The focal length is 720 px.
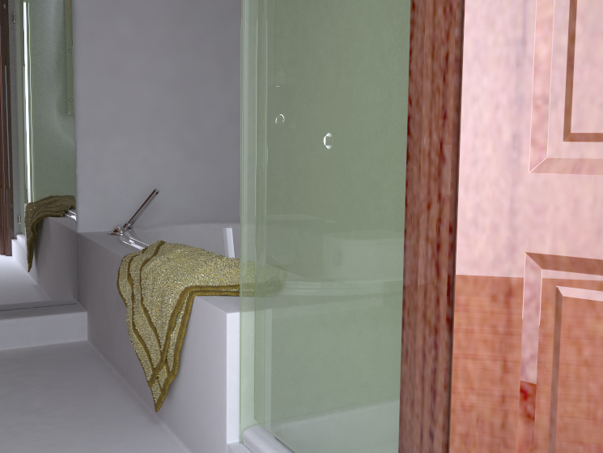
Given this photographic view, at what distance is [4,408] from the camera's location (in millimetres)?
2358

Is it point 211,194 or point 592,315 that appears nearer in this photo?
point 592,315

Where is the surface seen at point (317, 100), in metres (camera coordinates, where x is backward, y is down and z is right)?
(-1.43, -0.25, 0.03)

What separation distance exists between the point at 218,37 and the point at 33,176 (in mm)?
1088

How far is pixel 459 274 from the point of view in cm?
85

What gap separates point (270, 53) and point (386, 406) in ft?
2.68

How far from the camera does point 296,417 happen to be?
157cm

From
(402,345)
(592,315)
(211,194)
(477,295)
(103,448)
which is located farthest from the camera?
(211,194)

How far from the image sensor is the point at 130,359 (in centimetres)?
255

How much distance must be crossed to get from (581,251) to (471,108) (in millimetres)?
203

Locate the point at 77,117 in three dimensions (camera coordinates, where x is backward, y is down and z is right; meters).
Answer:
(-3.24, -0.49, -1.00)

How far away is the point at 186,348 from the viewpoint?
2.01 meters

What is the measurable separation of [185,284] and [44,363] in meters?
1.17

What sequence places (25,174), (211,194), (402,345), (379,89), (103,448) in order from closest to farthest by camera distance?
(402,345)
(379,89)
(103,448)
(25,174)
(211,194)

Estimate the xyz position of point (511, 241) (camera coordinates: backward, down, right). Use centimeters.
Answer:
(-81, 2, 24)

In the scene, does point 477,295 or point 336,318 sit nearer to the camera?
point 477,295

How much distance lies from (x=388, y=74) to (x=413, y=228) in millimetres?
335

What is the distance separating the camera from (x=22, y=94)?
310 cm

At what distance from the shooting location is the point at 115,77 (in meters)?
3.30

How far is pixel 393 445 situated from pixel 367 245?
349mm

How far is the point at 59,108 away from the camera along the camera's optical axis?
3.18 m

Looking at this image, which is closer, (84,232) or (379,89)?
(379,89)

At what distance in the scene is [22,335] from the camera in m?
3.05
